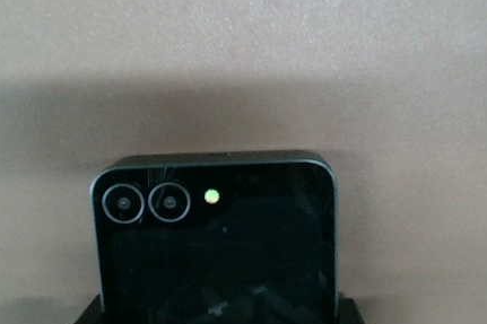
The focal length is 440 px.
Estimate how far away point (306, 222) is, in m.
0.127
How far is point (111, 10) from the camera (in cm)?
12.6
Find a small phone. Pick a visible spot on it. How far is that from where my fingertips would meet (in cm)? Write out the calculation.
Where the fingertips would meet: pixel (225, 312), depth ≈ 16.4 cm
Small phone: pixel (216, 243), depth ≈ 12.6 cm
Forward = object depth - fingertip depth = 12.6 - 16.4 = -3.8 cm
Right of the fingertips ≈ 0.0 cm
Down from the fingertips ≈ -3.5 cm
Total distance = √(forward² + right² + down²) = √((-3.8)² + 0.0² + (-3.5)²) = 5.2 cm
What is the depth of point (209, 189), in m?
0.123
